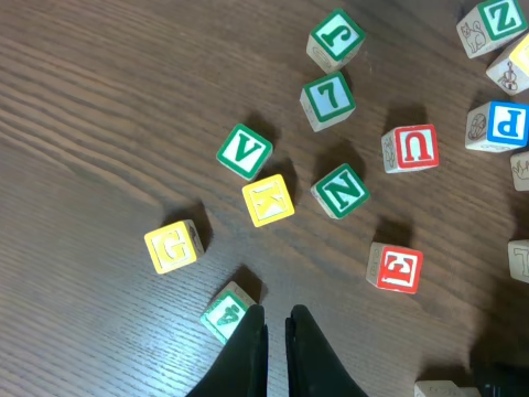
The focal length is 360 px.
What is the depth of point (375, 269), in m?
0.26
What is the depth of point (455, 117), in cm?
28.5
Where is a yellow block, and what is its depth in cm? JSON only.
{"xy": [267, 199], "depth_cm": 25.1}
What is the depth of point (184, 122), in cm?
28.3
